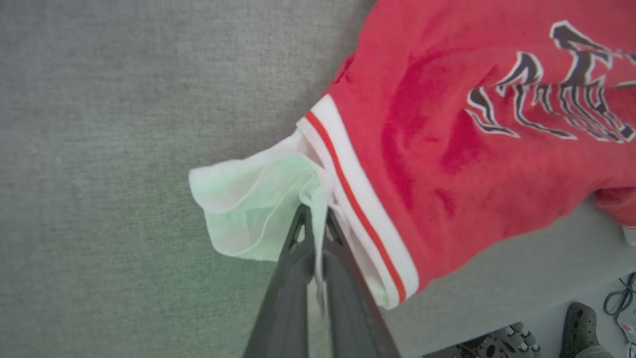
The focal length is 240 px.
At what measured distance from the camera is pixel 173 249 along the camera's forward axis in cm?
10.4

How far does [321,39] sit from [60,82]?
0.11m

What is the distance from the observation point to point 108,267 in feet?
0.32

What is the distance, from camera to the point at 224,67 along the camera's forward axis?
102 mm

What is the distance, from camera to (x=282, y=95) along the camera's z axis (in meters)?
0.11

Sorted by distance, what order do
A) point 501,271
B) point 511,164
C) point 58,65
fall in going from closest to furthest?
1. point 58,65
2. point 511,164
3. point 501,271

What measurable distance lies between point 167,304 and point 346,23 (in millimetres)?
152

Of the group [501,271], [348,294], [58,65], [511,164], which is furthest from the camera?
[501,271]

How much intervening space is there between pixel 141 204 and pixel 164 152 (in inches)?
0.91

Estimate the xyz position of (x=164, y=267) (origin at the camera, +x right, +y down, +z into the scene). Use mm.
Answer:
(-66, 41, 104)

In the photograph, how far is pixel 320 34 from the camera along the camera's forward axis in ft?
0.36

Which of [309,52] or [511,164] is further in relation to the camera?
[511,164]

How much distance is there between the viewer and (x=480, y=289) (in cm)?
15.3

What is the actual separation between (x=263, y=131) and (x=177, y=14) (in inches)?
2.30

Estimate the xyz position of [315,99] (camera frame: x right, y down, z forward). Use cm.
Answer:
(-0.1, -3.4, 11.2)

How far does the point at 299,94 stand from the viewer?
11.0cm

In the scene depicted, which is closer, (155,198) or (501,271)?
(155,198)

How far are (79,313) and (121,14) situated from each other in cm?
12.6

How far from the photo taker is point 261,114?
4.19 inches

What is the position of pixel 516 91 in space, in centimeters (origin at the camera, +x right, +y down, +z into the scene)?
(12.5, -5.1, 14.9)

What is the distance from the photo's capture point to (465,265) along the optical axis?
14.6cm

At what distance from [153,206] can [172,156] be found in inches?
0.88
